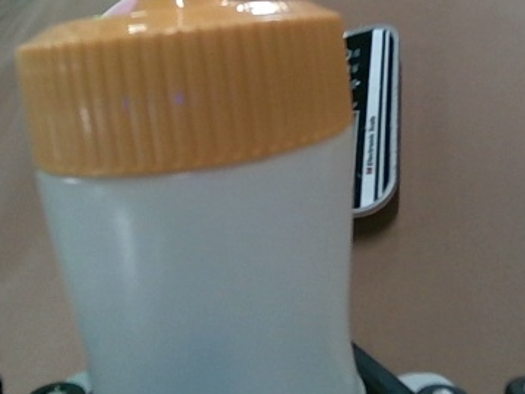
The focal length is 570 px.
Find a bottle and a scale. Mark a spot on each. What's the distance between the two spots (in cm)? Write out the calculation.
Bottle: pixel (197, 263), depth ~ 7.9 cm
Scale: pixel (374, 133), depth ~ 32.4 cm
Difference across the image ~ 5.4 cm
Depth difference = 32.4 - 7.9 = 24.5 cm
Total distance = sqrt(difference across the image**2 + depth difference**2) = sqrt(5.4**2 + 24.5**2) = 25.1 cm
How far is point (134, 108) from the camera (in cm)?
7.4
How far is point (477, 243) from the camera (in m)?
0.278
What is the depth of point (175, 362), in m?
0.084
